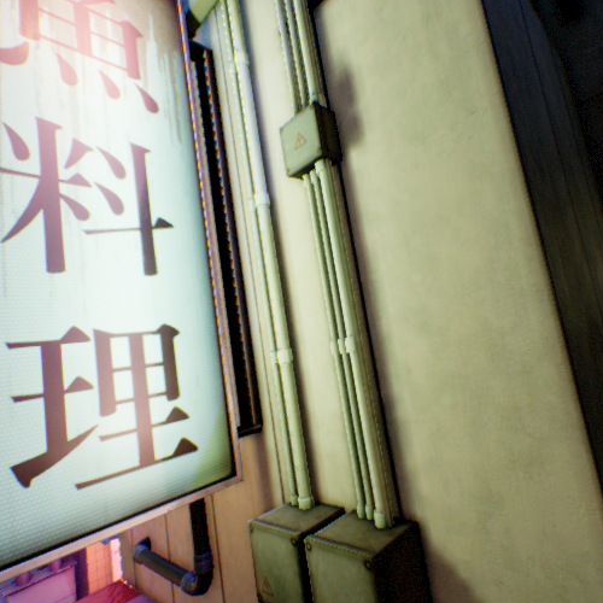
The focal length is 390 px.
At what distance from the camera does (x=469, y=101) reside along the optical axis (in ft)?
5.30

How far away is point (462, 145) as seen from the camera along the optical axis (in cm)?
164

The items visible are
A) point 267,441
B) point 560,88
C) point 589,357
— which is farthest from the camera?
point 560,88

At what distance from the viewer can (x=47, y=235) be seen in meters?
1.98

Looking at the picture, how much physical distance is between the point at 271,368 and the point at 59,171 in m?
1.63

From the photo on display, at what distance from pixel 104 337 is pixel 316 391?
1.19 meters

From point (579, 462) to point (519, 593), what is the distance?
0.63 meters

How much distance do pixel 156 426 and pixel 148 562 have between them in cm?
232

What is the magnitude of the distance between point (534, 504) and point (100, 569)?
9142 mm

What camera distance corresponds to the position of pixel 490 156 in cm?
156

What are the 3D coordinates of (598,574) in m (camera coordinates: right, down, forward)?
(1.06, 0.97, 1.31)

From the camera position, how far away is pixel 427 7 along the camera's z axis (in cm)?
175

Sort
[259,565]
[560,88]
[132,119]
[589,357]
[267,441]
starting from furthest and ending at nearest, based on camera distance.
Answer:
1. [560,88]
2. [267,441]
3. [132,119]
4. [259,565]
5. [589,357]

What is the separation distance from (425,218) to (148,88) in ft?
6.49

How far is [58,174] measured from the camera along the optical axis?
2074 millimetres

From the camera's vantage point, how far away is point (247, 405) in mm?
2815

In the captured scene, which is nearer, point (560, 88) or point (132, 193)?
point (132, 193)

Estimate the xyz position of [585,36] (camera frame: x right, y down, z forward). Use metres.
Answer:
(2.60, -2.42, 3.32)

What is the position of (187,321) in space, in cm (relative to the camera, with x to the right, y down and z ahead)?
(-68, 12, 238)

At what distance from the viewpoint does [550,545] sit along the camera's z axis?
1422mm

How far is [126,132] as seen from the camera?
2366 mm

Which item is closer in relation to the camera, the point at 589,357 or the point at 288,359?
the point at 589,357

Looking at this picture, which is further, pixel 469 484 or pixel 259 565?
pixel 259 565
